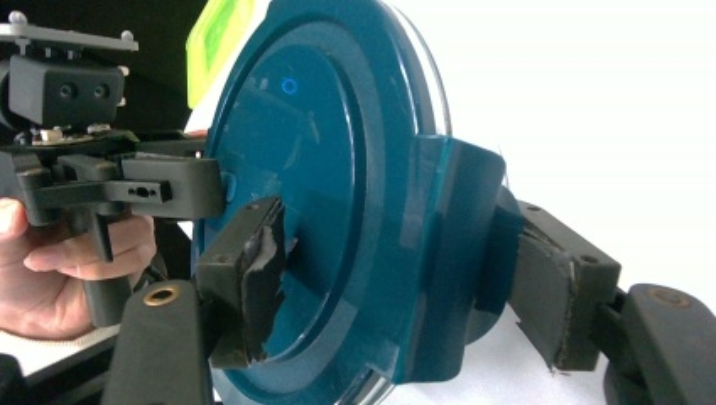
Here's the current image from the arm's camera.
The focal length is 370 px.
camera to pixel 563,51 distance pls Looks like 148 mm.
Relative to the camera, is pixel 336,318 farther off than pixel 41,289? no
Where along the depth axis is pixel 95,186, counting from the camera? It's roughly 149 mm from the lens.
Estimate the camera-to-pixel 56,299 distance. It's roughly 230 mm from the lens.
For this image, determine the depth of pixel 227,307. Somewhere near 68 mm.
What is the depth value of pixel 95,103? 205 mm.
